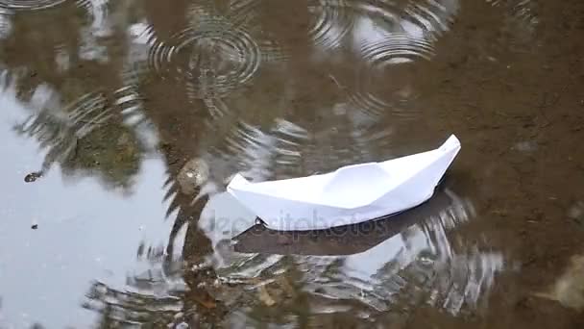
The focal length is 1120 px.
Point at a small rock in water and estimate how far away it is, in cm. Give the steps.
Pixel: (193, 175)
Edges: (182, 192), (203, 160)
Size in pixels = sqrt((203 - 182)**2 + (192 - 160)**2) = 38 px
True size ~ 3.3 cm
Depth = focal length * true size / size in pixels = 1120 * 3.3 / 38 = 97.3 cm
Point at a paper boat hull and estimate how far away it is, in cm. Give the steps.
Pixel: (346, 191)
Edges: (246, 207), (446, 170)
Size in pixels = sqrt((446 - 246)**2 + (207 - 170)**2) = 203 px
True size ~ 16.5 cm
Depth = focal length * true size / size in pixels = 1120 * 16.5 / 203 = 91.0 cm
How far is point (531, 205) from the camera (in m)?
0.924
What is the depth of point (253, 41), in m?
1.050
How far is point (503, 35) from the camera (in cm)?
103.9
